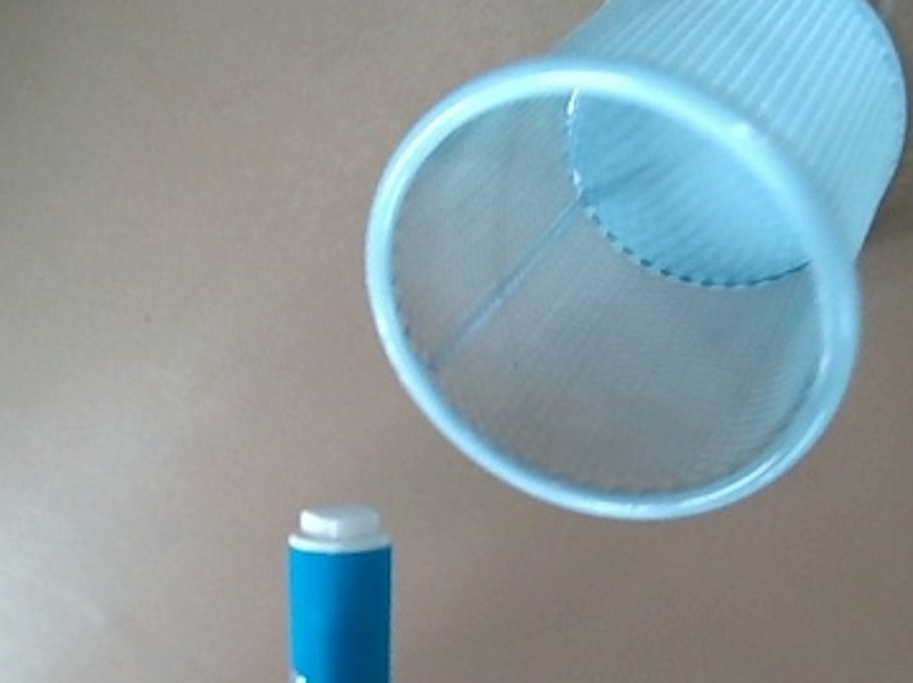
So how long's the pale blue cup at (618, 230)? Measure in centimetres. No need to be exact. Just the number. 12
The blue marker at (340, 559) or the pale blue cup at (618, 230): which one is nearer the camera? blue marker
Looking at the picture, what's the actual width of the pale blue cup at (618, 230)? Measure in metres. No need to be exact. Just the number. 0.08
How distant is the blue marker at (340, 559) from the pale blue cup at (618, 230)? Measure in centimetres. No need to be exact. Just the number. 16
